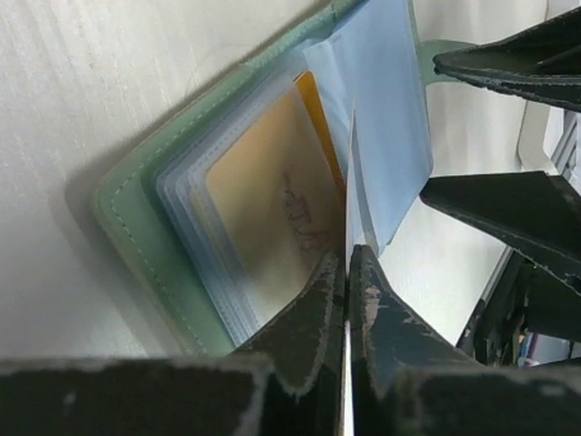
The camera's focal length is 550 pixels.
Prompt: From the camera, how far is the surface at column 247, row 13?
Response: approx. 0.145m

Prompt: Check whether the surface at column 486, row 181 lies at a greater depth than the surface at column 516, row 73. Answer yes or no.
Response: yes

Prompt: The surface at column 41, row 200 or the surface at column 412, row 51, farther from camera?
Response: the surface at column 412, row 51

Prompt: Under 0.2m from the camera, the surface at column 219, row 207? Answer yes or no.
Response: yes

